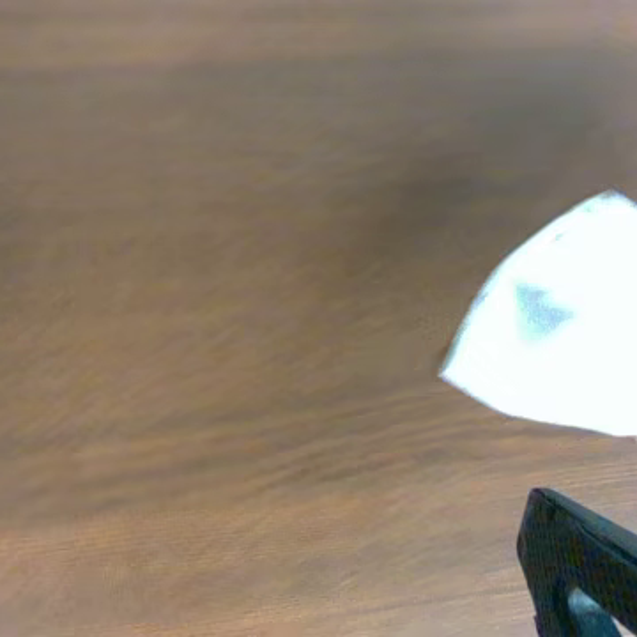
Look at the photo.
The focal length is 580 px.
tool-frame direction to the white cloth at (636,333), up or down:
down
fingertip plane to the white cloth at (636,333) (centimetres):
22.4
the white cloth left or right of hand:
right
